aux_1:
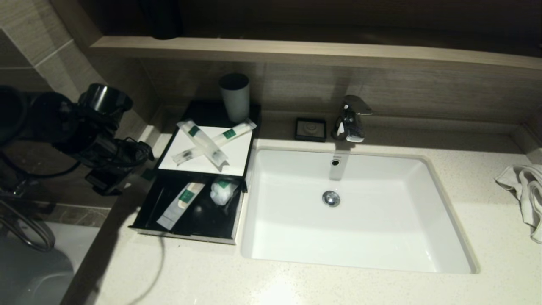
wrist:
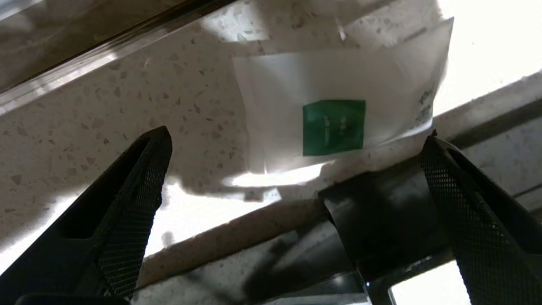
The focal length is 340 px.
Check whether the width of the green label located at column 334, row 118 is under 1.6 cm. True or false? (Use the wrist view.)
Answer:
False.
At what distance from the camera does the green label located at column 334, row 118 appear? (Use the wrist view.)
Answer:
Roughly 14.6 cm.
